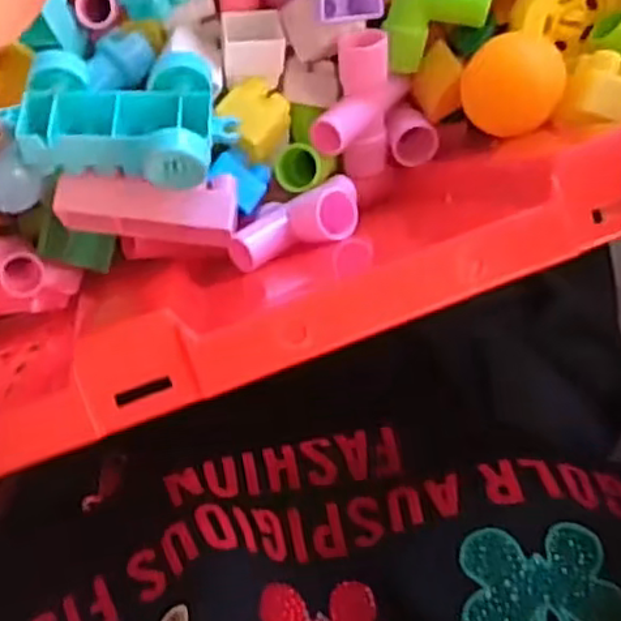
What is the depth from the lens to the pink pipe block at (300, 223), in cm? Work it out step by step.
Edges: (229, 257), (357, 193)
Physical size across the view ≈ 5.6 cm
Size in pixels = √((357 - 229)² + (257 - 193)²) = 143 px
Focal length ≈ 800 px
Depth = focal length × physical size / size in pixels = 800 × 5.6 / 143 = 31.3 cm
